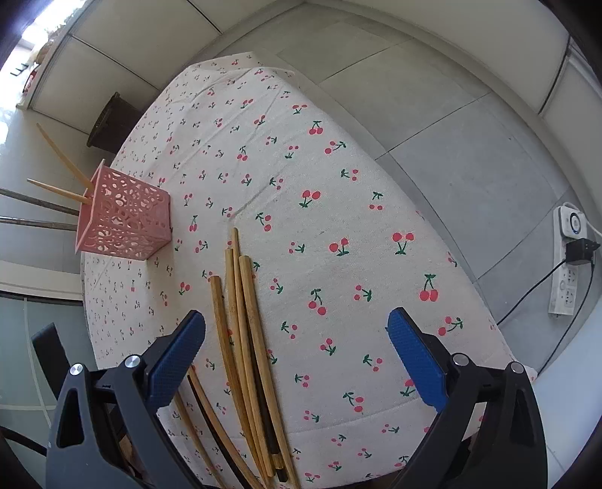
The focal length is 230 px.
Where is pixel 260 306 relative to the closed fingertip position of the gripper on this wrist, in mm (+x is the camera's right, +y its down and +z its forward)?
(-30, 9, 47)

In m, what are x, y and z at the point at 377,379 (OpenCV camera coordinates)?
(0.054, 0.088, 0.131)

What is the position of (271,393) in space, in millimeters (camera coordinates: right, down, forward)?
(-20, 113, 156)

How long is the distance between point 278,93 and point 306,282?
198mm

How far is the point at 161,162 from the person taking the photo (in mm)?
268

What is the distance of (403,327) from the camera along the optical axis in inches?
3.64

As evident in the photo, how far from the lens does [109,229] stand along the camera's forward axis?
0.16 meters

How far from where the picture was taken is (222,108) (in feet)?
0.79

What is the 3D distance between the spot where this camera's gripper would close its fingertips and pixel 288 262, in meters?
0.05

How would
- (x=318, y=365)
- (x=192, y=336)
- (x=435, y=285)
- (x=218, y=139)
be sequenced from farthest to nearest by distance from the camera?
1. (x=218, y=139)
2. (x=318, y=365)
3. (x=435, y=285)
4. (x=192, y=336)

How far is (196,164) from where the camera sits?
0.782 feet

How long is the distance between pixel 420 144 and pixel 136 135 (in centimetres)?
57.8

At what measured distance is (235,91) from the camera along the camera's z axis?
241 mm

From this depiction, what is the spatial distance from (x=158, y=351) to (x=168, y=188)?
243 millimetres

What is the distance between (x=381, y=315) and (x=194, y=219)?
19.6 cm

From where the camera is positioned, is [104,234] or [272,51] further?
[272,51]

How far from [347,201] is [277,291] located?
84 millimetres

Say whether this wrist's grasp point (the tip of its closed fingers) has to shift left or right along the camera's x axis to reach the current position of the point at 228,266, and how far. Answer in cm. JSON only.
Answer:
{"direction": "left", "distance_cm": 5.9}

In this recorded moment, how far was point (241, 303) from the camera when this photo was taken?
0.18m

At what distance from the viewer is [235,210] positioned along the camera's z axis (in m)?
0.20

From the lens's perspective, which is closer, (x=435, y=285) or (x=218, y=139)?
(x=435, y=285)

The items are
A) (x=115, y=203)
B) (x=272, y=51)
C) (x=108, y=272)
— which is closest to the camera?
(x=115, y=203)

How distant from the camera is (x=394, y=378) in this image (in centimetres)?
12.7

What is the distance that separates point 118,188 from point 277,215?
6.67 inches

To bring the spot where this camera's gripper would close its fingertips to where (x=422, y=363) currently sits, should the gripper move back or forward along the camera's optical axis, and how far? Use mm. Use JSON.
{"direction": "back", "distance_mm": 56}

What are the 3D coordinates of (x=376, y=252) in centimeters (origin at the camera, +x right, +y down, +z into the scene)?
(5.2, 0.2, 14.6)

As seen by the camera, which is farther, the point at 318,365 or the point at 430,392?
the point at 318,365
